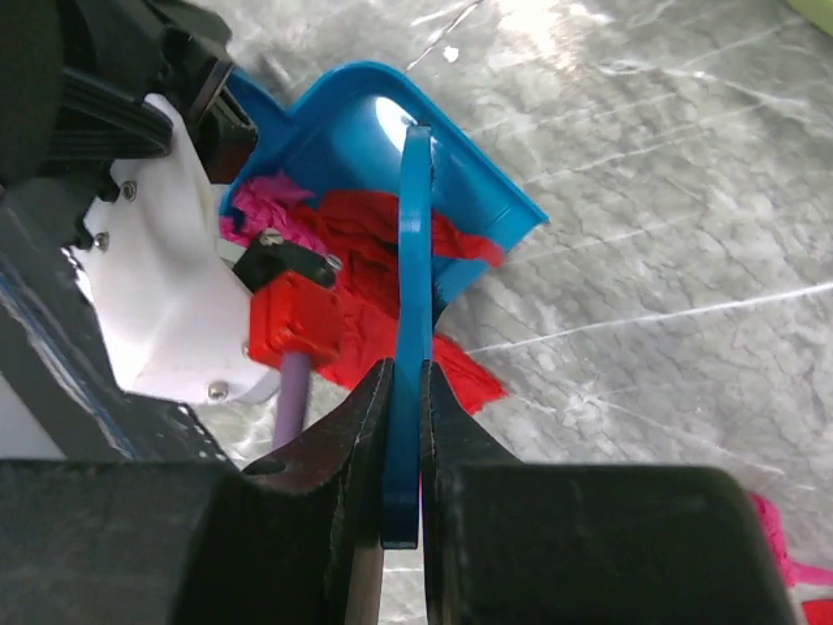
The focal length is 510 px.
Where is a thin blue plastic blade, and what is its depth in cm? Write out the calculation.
Location: (414, 235)
Opposite edges: (397, 336), (432, 338)
Size in the image = sqrt((432 - 397)**2 + (338 - 336)**2) = 35 px
Physical size ~ 1.0 cm
Depth = focal length * physical size / size in the image = 510 * 1.0 / 35 = 14.6 cm
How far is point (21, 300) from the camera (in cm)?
34.1
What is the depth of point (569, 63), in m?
0.219
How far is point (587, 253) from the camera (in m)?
0.236
